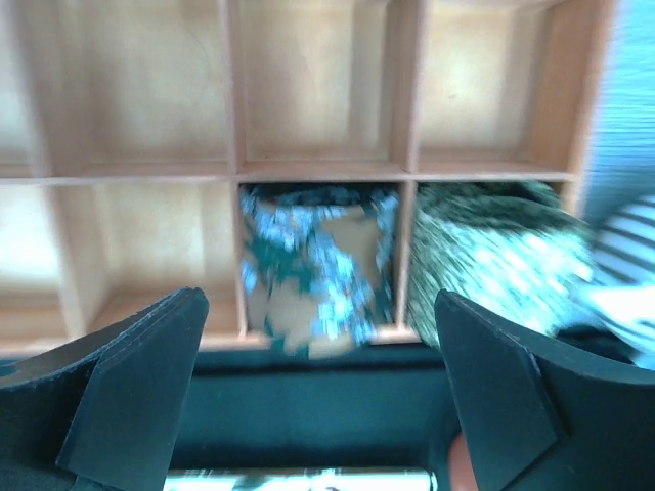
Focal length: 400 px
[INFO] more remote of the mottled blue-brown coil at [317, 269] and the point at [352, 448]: point at [352, 448]
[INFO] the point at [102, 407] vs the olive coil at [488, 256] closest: point at [102, 407]
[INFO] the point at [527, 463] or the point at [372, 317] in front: point at [527, 463]
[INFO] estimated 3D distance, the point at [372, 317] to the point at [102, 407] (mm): 124
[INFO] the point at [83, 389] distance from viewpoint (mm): 74
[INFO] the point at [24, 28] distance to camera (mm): 168
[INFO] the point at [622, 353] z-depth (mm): 282
